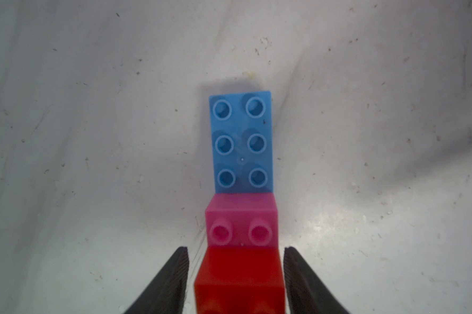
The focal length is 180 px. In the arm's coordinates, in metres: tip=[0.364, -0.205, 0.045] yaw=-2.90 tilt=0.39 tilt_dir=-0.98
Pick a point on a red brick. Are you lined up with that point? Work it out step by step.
Red brick: pixel (239, 278)
Where the gripper would land: (238, 257)
Offset right in the picture ≈ 0.005 m
Offset up in the picture ≈ 0.012 m (measured in the arm's xy plane; from this camera angle, the point appears below the landing spot)
Picture right, in the arm's axes = (cos(yaw), sin(yaw)) = (cos(-2.90), sin(-2.90)) = (-0.971, -0.239)
Picture up, in the arm's axes = (-sin(yaw), cos(yaw)) = (0.239, -0.971)
Move = offset right · picture right + offset up · picture up = 0.005 · (-0.971, -0.239) + 0.012 · (0.239, -0.971) = (-0.002, -0.013) m
Goal = tip + move = (0.364, -0.205) + (-0.002, -0.013) = (0.362, -0.218) m
Length of the move = √((-0.002)² + (-0.013)²) = 0.013 m
Lined up (within 0.02 m)? 0.013 < 0.02, so yes
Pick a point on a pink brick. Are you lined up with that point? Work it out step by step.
Pink brick: pixel (241, 220)
Where the gripper would land: (238, 257)
Offset right in the picture ≈ 0.004 m
Offset up in the picture ≈ 0.027 m
Picture right, in the arm's axes = (cos(yaw), sin(yaw)) = (cos(-2.90), sin(-2.90)) = (-0.971, -0.239)
Picture up, in the arm's axes = (-sin(yaw), cos(yaw)) = (0.239, -0.971)
Move = offset right · picture right + offset up · picture up = 0.004 · (-0.971, -0.239) + 0.027 · (0.239, -0.971) = (0.003, -0.027) m
Goal = tip + move = (0.364, -0.205) + (0.003, -0.027) = (0.367, -0.232) m
Length of the move = √(0.003² + (-0.027)²) = 0.027 m
Lined up (within 0.02 m)? 0.027 ≥ 0.02, so no
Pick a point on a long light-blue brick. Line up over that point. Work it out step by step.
Long light-blue brick: pixel (241, 142)
Where the gripper would land: (238, 257)
Offset right in the picture ≈ 0.002 m
Offset up in the picture ≈ 0.057 m
Picture right, in the arm's axes = (cos(yaw), sin(yaw)) = (cos(-2.90), sin(-2.90)) = (-0.971, -0.239)
Picture up, in the arm's axes = (-sin(yaw), cos(yaw)) = (0.239, -0.971)
Move = offset right · picture right + offset up · picture up = 0.002 · (-0.971, -0.239) + 0.057 · (0.239, -0.971) = (0.012, -0.056) m
Goal = tip + move = (0.364, -0.205) + (0.012, -0.056) = (0.376, -0.261) m
Length of the move = √(0.012² + (-0.056)²) = 0.057 m
Already lined up (within 0.02 m)? 0.057 ≥ 0.02, so no
